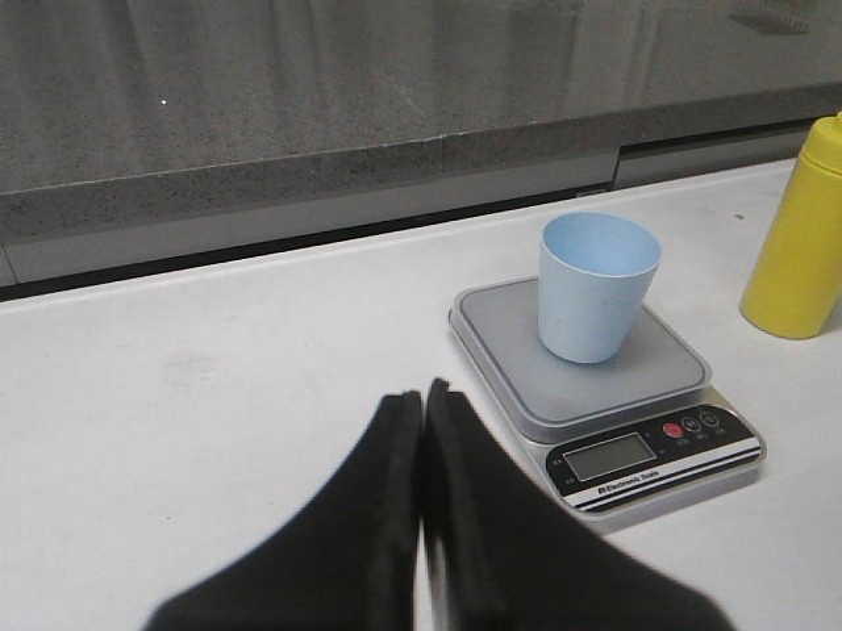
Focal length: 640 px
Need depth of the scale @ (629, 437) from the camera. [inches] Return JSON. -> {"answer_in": 16.2}
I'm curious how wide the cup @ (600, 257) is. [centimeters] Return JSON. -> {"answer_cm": 6.5}
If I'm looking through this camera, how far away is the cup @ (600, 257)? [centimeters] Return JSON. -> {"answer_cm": 44.2}
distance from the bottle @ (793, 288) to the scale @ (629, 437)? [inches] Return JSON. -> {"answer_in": 7.8}
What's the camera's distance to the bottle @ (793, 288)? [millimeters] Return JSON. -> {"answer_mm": 496}
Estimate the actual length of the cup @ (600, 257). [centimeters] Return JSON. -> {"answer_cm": 10.0}
